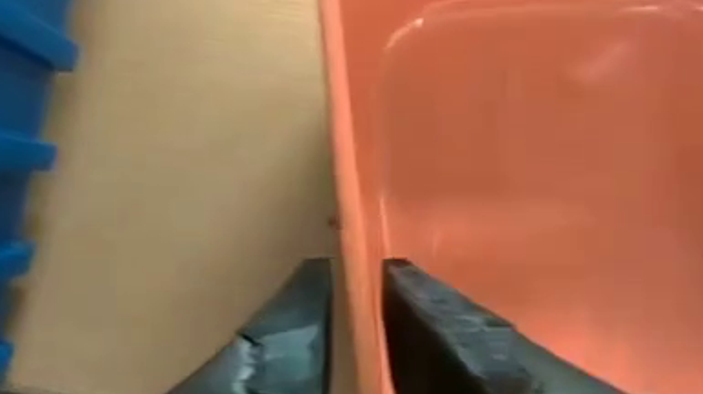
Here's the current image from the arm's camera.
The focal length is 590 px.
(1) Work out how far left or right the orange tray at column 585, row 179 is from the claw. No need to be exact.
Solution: 9 centimeters to the right
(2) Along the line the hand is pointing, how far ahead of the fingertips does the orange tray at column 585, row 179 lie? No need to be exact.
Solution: 9 centimeters
